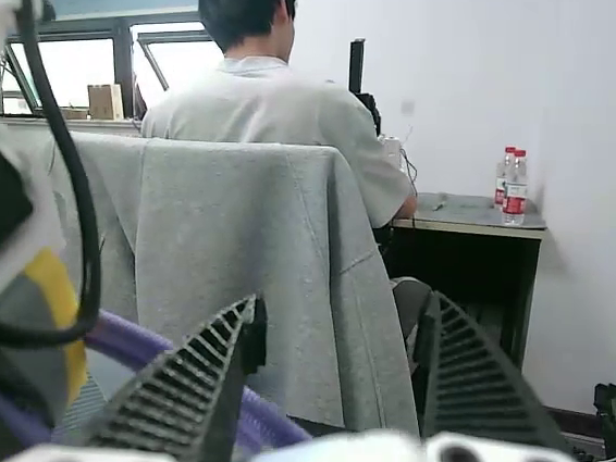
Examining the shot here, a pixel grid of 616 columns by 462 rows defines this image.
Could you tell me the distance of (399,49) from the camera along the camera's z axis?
1872mm

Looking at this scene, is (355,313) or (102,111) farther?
(102,111)

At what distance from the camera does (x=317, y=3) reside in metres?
1.95

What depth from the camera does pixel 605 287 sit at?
1.38 m

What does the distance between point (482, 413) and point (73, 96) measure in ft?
9.68

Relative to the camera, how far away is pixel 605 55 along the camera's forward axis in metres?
1.40

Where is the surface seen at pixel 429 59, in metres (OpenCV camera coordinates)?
(0.452, -0.642, 1.838)

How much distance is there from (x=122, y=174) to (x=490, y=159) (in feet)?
4.95

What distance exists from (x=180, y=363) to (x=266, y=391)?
21.55 inches

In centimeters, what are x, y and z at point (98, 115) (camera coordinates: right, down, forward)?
(-104.2, -57.4, 245.3)

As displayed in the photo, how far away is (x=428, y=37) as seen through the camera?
182.5 cm

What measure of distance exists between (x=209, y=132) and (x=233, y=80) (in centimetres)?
9.8

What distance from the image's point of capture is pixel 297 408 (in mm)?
597

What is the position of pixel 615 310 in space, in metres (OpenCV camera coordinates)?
(0.834, 0.215, 1.352)

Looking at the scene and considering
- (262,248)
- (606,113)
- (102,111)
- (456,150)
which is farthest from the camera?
(102,111)

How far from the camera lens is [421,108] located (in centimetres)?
188.7

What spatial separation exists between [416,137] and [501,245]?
22.86 inches

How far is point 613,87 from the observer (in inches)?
53.72

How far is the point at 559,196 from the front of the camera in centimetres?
155.8

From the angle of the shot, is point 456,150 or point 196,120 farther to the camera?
point 456,150

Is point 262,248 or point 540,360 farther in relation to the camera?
point 540,360

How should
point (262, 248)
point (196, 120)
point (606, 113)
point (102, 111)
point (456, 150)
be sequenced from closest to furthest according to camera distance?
point (262, 248), point (196, 120), point (606, 113), point (456, 150), point (102, 111)

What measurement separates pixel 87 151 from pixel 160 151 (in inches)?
3.91
